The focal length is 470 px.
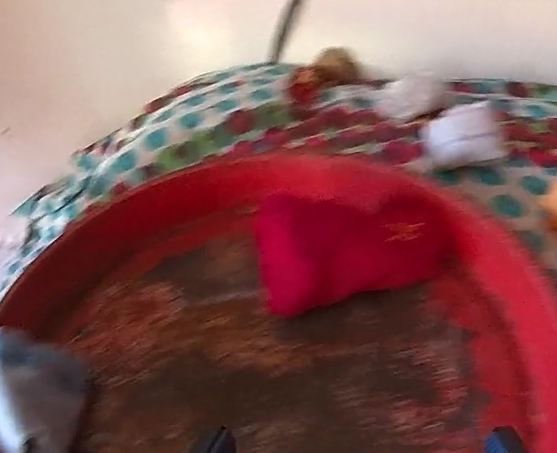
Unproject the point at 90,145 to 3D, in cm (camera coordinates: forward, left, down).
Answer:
(59.6, 25.9, -11.6)

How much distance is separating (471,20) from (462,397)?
0.382m

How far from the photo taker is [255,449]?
198mm

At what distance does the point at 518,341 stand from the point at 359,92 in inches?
12.23

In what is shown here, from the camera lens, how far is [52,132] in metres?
0.627

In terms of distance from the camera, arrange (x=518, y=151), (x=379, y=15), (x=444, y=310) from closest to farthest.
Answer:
(x=444, y=310) → (x=518, y=151) → (x=379, y=15)

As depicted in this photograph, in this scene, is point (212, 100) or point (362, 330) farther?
point (212, 100)

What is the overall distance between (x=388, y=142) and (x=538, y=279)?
20.6 cm

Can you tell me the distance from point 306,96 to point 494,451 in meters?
0.400

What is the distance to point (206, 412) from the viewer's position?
0.218 meters

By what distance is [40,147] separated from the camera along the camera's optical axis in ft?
2.132

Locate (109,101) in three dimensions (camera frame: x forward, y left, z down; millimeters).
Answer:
(576, 227, -171)

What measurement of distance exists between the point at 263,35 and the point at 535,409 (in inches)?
17.47

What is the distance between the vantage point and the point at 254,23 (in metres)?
0.474

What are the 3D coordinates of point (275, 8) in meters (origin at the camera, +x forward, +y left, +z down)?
(0.460, 0.012, -0.233)

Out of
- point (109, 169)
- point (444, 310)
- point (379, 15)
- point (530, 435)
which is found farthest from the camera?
point (379, 15)

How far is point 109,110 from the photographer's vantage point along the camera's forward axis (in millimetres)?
587

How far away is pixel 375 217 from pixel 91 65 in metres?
0.467

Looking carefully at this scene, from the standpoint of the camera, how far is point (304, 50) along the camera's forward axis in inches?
19.08

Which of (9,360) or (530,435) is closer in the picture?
(530,435)

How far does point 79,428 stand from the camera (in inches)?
8.74

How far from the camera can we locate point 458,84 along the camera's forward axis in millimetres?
444

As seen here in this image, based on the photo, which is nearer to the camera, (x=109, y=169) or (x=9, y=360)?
(x=9, y=360)
